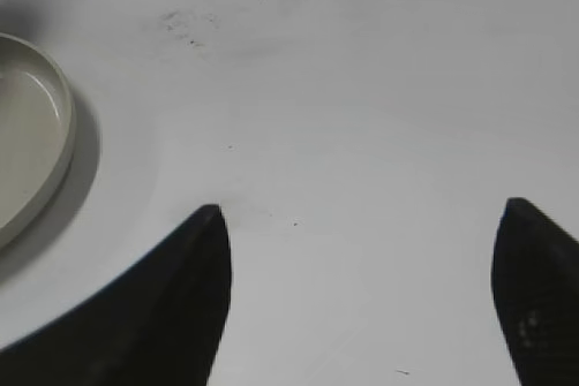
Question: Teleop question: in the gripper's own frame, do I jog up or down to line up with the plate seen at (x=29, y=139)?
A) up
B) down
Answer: B

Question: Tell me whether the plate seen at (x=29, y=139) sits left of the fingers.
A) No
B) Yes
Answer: B

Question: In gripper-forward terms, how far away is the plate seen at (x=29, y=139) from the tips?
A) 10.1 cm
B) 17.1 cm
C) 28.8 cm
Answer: C

